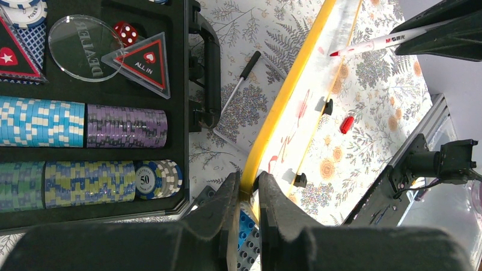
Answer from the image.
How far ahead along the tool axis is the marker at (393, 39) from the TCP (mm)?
The marker at (393, 39): 123 millimeters.
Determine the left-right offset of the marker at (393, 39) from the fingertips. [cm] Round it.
I'd say 12 centimeters to the right.
